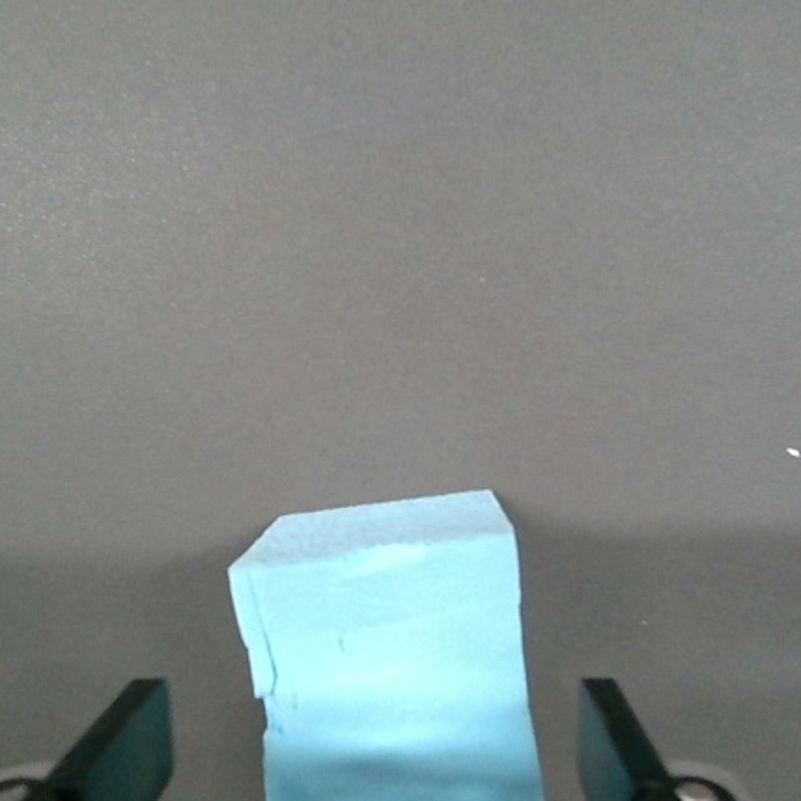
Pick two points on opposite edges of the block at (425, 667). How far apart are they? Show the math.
Actual size ≈ 5.3 cm
Edges: (254, 689), (521, 656)
Size in pixels = sqrt((521 - 254)^2 + (689 - 656)^2) = 269 px
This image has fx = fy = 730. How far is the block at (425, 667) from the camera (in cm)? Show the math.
Depth = focal length * actual size / size in pixels = 730 * 5.3 / 269 = 14.4 cm
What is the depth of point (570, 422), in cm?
20.1
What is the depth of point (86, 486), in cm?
20.0
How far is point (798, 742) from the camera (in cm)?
21.3
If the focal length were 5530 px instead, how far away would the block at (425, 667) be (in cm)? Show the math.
Depth = focal length * actual size / size in pixels = 5530 * 5.3 / 269 = 109.0 cm
